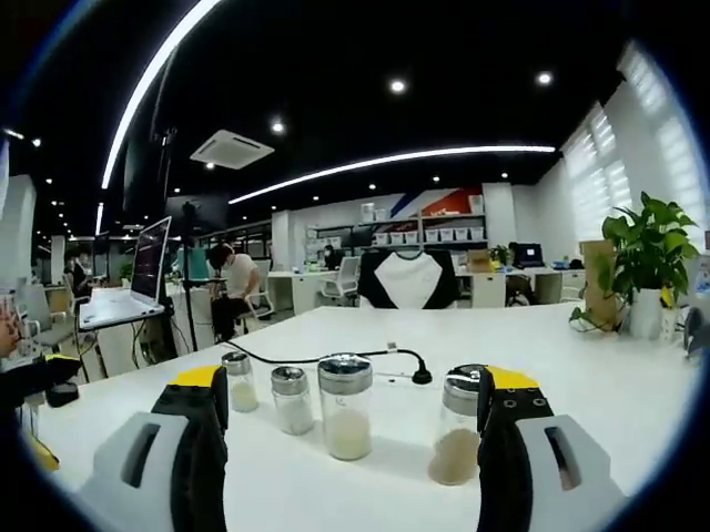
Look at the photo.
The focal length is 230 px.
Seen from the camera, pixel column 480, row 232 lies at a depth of 4.19 m.
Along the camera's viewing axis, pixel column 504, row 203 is 4.02 m out.
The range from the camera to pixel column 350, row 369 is 0.20 m.
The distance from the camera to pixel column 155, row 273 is 0.45 m.
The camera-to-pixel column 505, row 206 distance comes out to 4.01 m.
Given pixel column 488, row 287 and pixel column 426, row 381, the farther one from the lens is pixel column 488, row 287.
